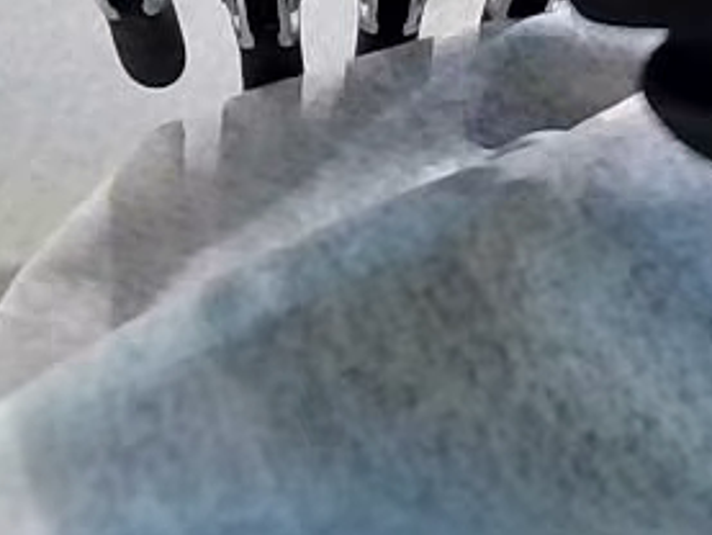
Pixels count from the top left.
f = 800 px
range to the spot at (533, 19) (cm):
15.1
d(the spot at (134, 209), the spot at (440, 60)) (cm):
6.1
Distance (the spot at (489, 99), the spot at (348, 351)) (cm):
5.4
